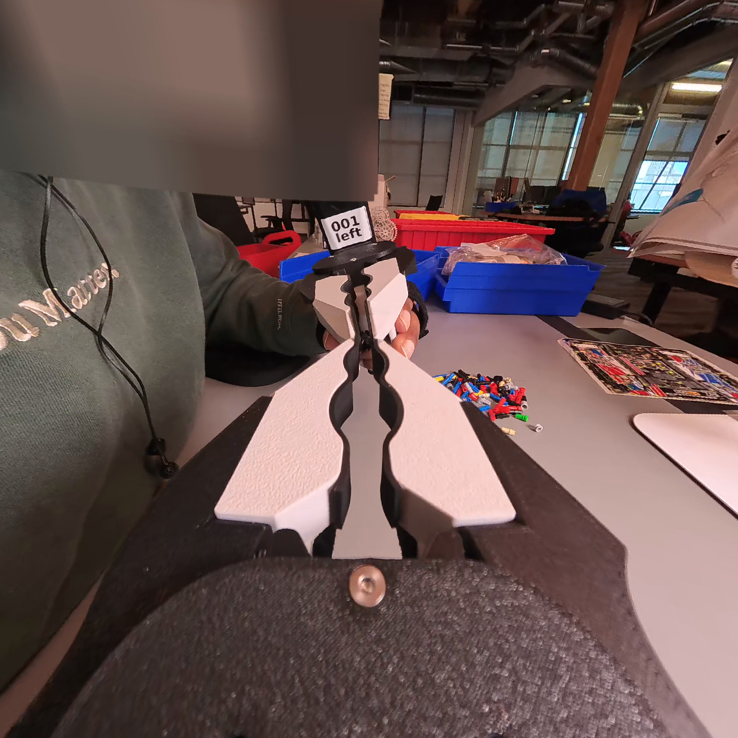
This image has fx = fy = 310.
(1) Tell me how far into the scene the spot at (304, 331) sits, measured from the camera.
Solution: about 359 mm
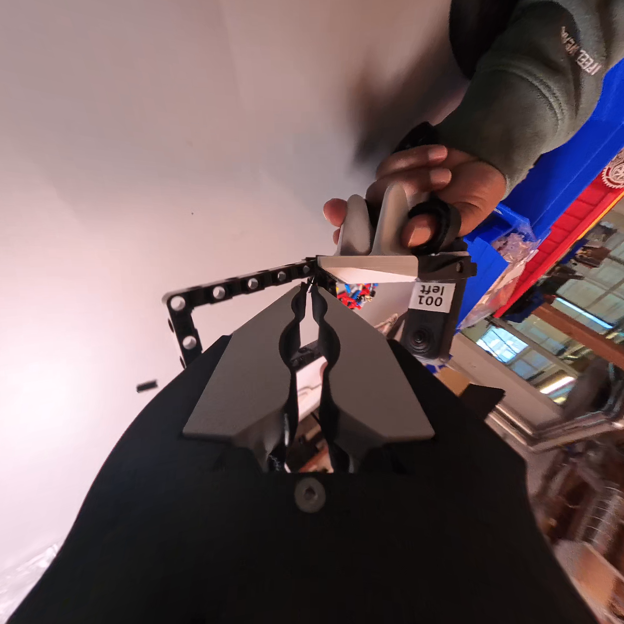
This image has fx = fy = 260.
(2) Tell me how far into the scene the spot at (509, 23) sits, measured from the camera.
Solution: about 197 mm
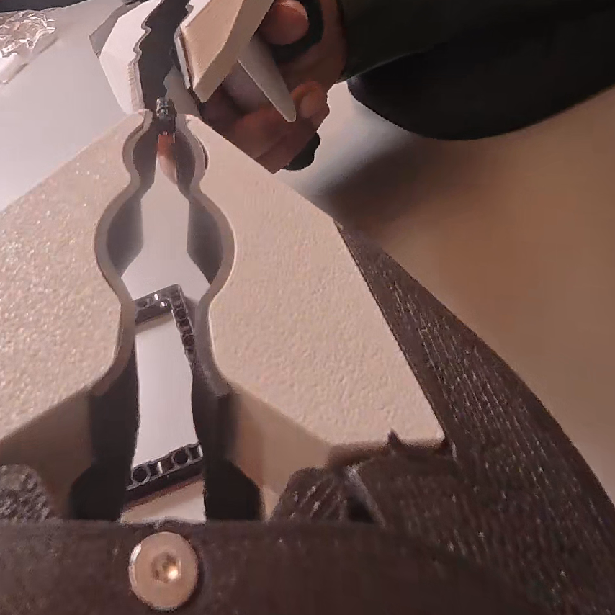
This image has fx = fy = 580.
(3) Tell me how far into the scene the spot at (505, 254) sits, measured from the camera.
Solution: about 271 mm
